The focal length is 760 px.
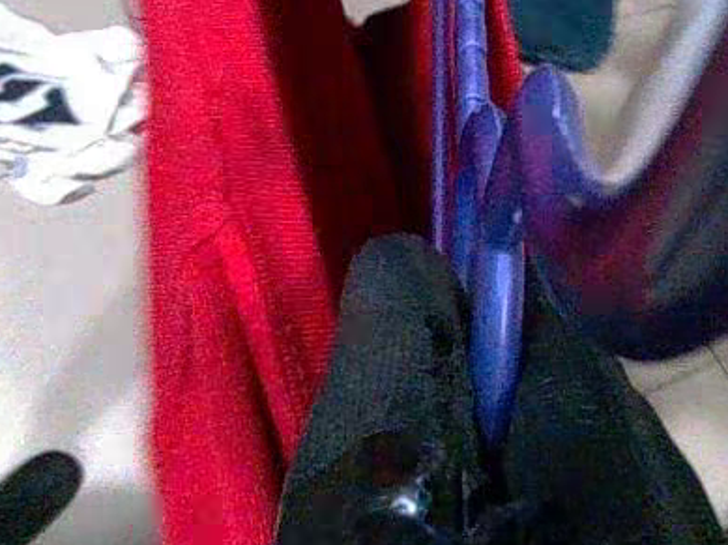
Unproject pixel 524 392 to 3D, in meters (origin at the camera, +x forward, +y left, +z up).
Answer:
(0.067, -0.014, -0.010)

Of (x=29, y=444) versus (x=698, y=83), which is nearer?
(x=698, y=83)

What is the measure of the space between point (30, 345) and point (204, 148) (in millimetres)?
814

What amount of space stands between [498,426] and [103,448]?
32.28 inches

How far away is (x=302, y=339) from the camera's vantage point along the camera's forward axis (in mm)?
109

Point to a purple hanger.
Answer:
(481, 206)

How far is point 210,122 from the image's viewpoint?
121mm

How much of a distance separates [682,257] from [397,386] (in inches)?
1.00

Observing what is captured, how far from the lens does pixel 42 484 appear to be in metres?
0.766

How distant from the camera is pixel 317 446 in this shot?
65 millimetres

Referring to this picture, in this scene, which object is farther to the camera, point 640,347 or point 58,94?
point 58,94

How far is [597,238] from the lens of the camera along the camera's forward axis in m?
0.060

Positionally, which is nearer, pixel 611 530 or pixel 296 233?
pixel 611 530

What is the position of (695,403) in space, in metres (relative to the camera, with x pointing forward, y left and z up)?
(0.938, -0.412, -0.162)

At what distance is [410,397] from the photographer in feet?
0.209

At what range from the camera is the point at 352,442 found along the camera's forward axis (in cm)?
6.3

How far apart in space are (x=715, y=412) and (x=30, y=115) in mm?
924

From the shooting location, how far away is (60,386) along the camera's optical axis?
840 mm
